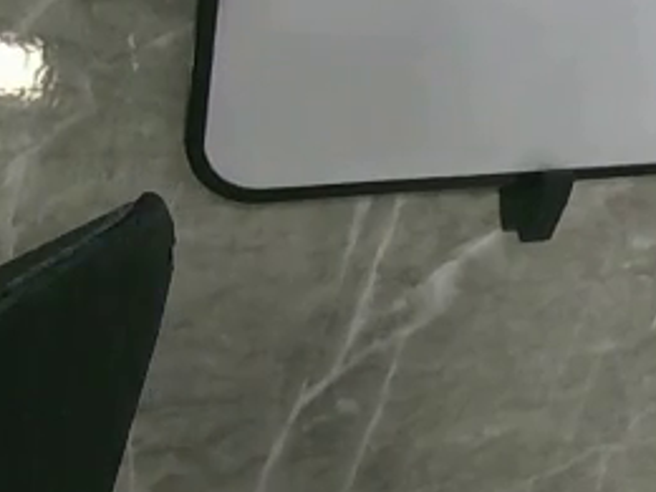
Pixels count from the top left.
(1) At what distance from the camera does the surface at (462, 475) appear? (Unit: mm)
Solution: 384 mm.
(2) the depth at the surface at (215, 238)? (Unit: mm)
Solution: 349 mm.
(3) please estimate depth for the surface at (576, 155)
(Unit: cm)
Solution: 35.3 cm.
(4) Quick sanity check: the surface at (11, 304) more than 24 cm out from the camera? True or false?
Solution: False.
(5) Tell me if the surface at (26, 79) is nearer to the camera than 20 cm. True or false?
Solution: False.
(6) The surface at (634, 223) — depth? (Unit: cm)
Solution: 39.9 cm.
